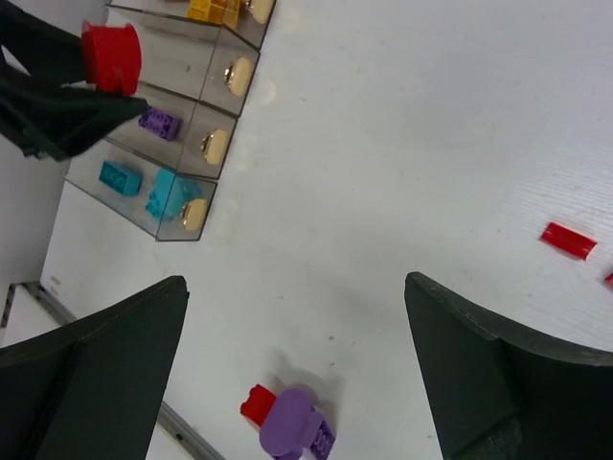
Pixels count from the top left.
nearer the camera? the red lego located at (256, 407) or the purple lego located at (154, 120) The red lego
